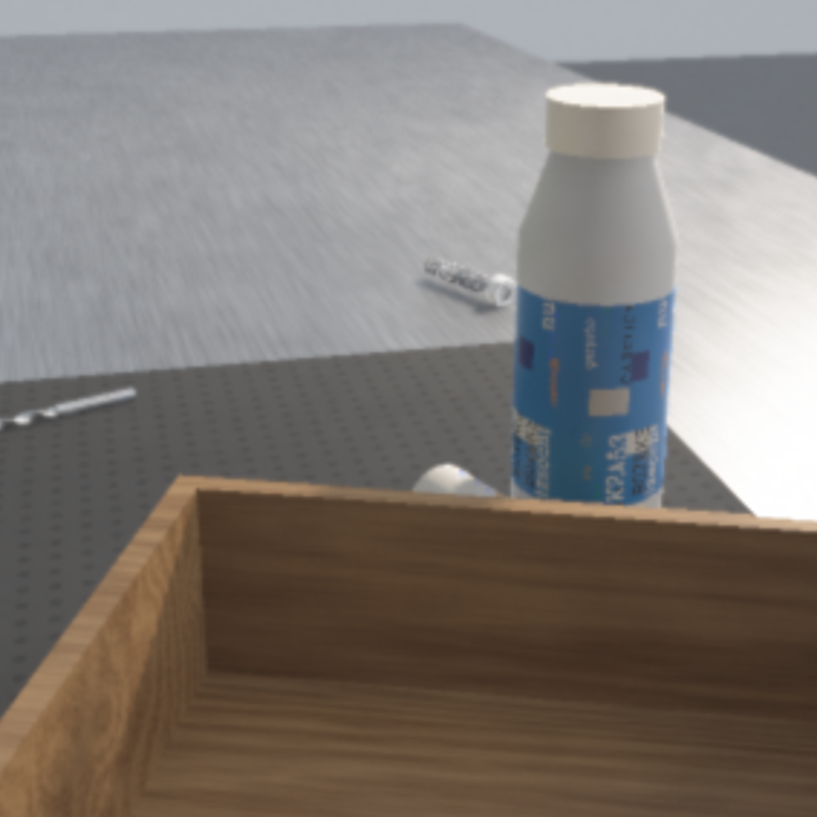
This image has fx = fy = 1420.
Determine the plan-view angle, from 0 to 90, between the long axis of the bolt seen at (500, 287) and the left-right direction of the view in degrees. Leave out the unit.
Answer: 53
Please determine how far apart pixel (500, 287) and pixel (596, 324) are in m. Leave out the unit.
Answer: 0.219
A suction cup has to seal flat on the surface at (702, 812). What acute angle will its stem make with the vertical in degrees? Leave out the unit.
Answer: 0
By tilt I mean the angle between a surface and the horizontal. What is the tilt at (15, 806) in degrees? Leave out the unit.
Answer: 90
